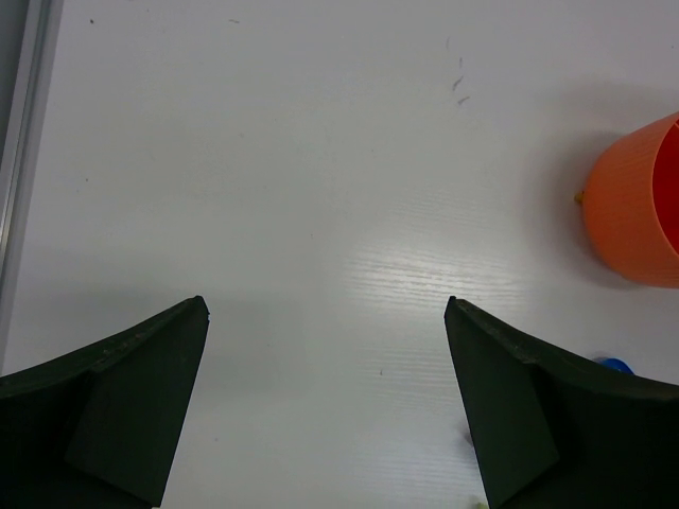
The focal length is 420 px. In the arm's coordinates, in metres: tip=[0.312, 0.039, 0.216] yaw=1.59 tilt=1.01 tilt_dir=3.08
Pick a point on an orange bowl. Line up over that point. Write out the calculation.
Orange bowl: pixel (630, 200)
Going straight down, the gripper lands at: (305, 309)
Gap right in the image ≈ 0.249 m
Gap up in the image ≈ 0.079 m
Image right, in the arm's axes = (cos(yaw), sin(yaw)) = (cos(1.59), sin(1.59)) = (-0.019, 1.000)
Image up, in the arm's axes = (-sin(yaw), cos(yaw)) = (-1.000, -0.019)
Move = gap right × image right + gap up × image up = 0.249 × (-0.019, 1.000) + 0.079 × (-1.000, -0.019) = (-0.084, 0.247) m
Goal = tip + move = (0.312, 0.039) + (-0.084, 0.247) = (0.228, 0.286) m
Length of the move = √((-0.084)² + 0.247²) = 0.261 m
Already lined up (within 0.02 m)? 0.261 ≥ 0.02, so no
